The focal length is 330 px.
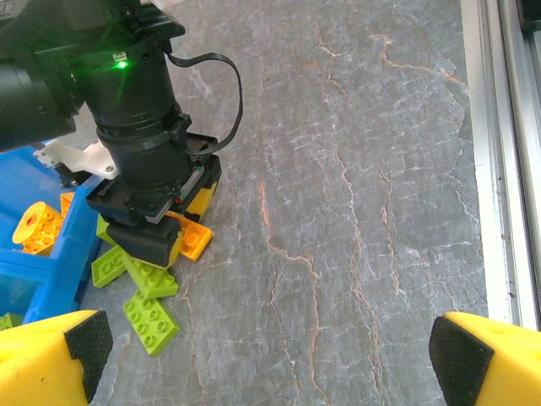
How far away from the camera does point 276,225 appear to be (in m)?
0.313

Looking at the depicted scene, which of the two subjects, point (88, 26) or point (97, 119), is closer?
point (88, 26)

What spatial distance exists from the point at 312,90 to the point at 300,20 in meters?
0.170

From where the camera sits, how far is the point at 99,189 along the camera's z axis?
0.847ft

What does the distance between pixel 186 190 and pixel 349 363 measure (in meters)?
0.174

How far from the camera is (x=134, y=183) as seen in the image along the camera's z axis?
248 mm

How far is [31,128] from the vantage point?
0.611 ft

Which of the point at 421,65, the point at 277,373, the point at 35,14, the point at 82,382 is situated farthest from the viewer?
the point at 421,65

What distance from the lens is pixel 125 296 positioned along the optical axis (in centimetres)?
34.2

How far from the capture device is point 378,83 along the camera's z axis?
358 millimetres

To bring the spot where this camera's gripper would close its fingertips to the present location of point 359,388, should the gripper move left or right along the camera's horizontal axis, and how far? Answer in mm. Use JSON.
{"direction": "right", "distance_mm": 60}

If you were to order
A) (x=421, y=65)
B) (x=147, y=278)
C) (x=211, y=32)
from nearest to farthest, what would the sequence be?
(x=147, y=278), (x=421, y=65), (x=211, y=32)

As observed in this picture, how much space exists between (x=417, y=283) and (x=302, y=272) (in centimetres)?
8.8

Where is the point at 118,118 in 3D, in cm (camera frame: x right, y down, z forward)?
(-9.3, -5.4, 20.9)

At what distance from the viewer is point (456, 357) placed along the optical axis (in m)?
0.082

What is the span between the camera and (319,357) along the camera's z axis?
236mm

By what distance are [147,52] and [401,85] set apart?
0.855ft

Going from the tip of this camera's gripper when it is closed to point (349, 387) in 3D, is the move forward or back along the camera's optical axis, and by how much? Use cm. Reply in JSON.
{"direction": "forward", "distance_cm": 12.5}

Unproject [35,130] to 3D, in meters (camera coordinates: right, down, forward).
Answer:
(-0.132, -0.042, 0.188)

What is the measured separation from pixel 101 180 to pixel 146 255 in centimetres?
7.5

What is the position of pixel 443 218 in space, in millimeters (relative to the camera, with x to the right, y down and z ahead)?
(135, 11, 253)

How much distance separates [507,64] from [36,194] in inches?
22.59

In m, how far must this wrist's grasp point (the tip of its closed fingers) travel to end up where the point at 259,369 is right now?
0.179

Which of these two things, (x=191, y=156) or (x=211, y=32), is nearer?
(x=191, y=156)

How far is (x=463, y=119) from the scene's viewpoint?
291mm

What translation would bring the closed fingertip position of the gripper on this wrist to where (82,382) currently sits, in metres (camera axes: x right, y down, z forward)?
(-0.047, 0.009, -0.012)
